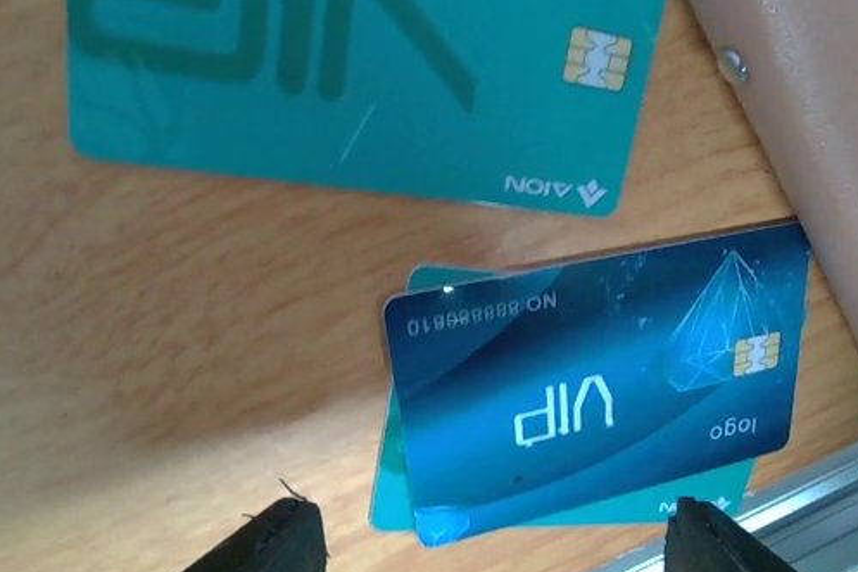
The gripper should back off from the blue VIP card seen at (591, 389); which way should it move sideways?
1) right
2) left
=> 2) left
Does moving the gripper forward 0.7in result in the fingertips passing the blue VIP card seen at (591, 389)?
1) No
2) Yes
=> 1) No
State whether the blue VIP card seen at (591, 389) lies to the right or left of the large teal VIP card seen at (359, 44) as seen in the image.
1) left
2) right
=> 2) right
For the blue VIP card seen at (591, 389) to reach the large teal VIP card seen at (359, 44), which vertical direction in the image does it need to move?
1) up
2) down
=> 1) up
